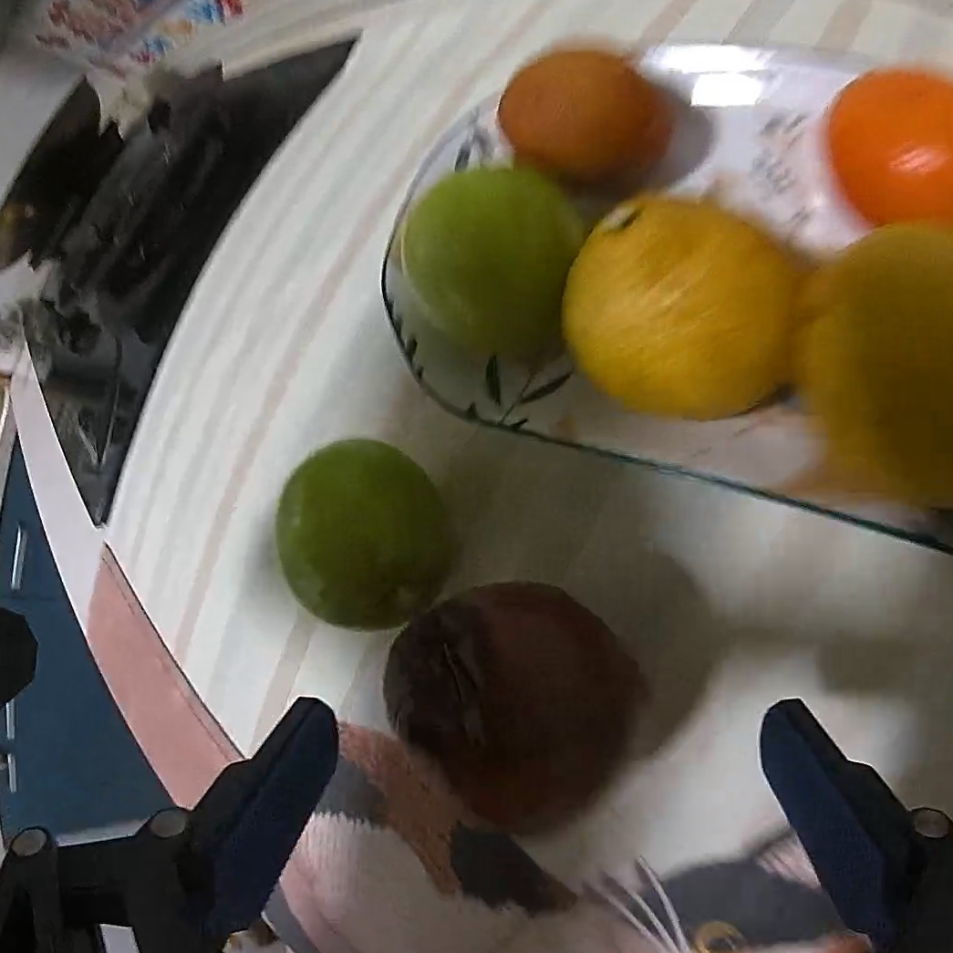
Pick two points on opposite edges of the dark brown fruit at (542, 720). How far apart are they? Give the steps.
Physical size: about 5.5 cm
Opposite edges: (433, 607), (604, 785)
Size in the image = sqrt((604 - 433)^2 + (785 - 607)^2) = 247 px
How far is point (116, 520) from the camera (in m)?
0.29
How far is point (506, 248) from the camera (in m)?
0.12
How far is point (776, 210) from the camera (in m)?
0.14
